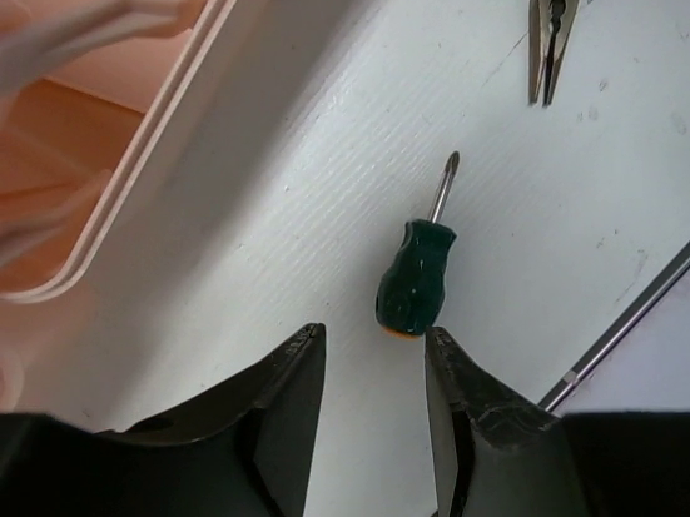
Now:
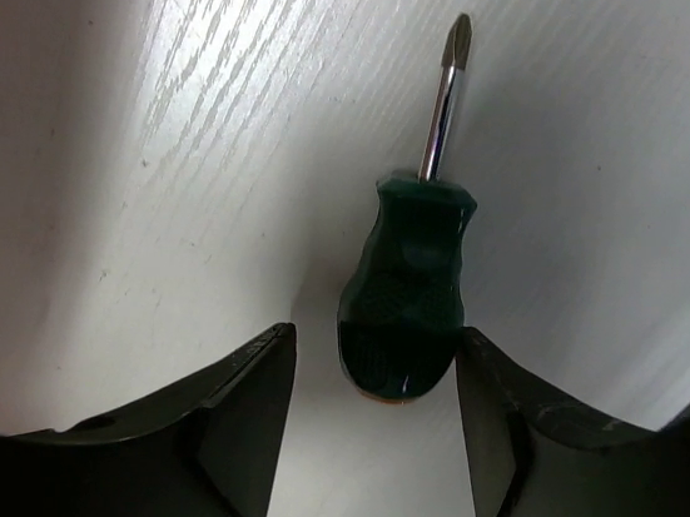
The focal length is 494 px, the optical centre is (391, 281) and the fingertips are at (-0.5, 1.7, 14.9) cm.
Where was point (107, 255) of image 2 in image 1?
[247, 235]
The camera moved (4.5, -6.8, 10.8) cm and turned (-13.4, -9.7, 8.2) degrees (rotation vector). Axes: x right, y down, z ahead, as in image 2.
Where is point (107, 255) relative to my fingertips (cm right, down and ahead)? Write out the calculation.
In image 1: (247, 235)
Lens distortion: small
Corrected for the turn = (247, 235) rotated by (13.4, 9.7, -8.2) degrees = (317, 133)
Shift in x = 317 − 107 = 210 px
Pixels from centre = 317 − 391 = -74 px
Depth = (focal length × move right − pixels from centre × move ahead) / shift = (494 × 4.5 − (-74) × 10.8) / 210 = (2223 − (-799.2)) / 210 = 3022.2 / 210 = 14.4 cm
Right of the camera = (x − centre x) × depth / focal length = (107 − 391) × 14.4 / 494 = -8.3 cm
Down from the camera = (y − centre y) × depth / focal length = (255 − 281) × 14.4 / 494 = -0.8 cm
Offset = (right, down, depth) − fingertips = (-8.3, -0.8, 14.4) − (-0.5, 1.7, 14.9) = (-7.8, -2.5, -0.5) cm
Would closing now pinch that exact spot? no
